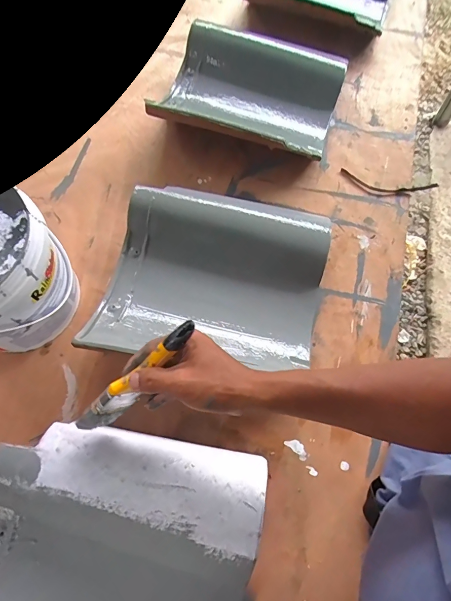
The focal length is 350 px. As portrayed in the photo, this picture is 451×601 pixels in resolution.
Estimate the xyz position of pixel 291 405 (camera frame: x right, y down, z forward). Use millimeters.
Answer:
(61, 98, 329)

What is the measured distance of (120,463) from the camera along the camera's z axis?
1.357ft

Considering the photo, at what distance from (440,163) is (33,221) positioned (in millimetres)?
1743

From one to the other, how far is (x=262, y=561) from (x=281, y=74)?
0.833 m

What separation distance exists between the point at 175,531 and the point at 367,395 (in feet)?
0.853

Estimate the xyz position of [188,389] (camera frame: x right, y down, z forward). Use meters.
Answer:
(-0.034, 0.082, 0.322)

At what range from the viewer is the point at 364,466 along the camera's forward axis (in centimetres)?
47.1

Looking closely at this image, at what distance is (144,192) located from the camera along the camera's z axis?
54.9cm

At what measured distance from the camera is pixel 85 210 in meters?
0.617

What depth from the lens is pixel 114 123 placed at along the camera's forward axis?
693 millimetres

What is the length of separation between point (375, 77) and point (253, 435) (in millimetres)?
769

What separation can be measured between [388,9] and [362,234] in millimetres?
646

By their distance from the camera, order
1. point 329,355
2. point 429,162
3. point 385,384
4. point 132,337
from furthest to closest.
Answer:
point 429,162
point 329,355
point 132,337
point 385,384

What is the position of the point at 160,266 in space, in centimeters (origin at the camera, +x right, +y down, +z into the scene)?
(-10.3, -5.3, 55.6)

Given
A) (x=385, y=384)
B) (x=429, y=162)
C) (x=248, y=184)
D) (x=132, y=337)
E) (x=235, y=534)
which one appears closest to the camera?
(x=385, y=384)

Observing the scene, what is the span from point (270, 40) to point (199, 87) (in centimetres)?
17.0

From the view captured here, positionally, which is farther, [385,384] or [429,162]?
[429,162]

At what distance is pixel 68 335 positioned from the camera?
53.3cm

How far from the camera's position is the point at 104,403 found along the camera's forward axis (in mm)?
374

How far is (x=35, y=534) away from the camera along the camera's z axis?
0.417 metres

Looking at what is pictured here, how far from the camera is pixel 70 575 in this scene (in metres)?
0.403

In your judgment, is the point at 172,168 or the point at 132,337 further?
the point at 172,168
